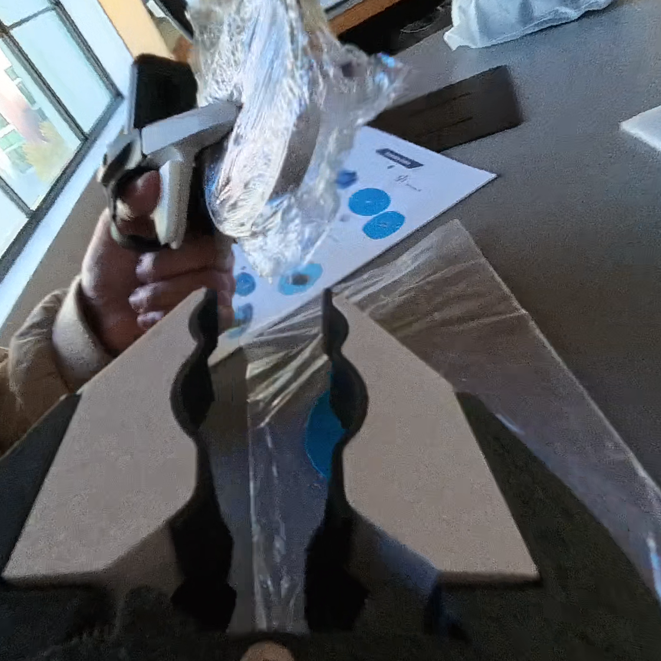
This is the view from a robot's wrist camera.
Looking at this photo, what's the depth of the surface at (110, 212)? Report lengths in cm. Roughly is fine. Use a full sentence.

Looking through the camera, the surface at (110, 212) is about 26 centimetres away.

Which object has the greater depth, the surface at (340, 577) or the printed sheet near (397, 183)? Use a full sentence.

Between the surface at (340, 577) and the printed sheet near (397, 183), the one lying at greater depth is the printed sheet near (397, 183).

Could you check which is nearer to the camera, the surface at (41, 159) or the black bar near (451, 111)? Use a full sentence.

Of the surface at (41, 159) and the black bar near (451, 111), nearest the camera position is the black bar near (451, 111).

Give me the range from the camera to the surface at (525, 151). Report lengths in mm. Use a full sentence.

In camera coordinates, the surface at (525, 151) has a depth of 389 millimetres.

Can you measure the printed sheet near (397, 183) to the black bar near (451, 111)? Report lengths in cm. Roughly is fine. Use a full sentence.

The Euclidean distance from the printed sheet near (397, 183) to the black bar near (451, 111) measures 11 centimetres.

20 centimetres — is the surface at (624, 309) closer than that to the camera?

no

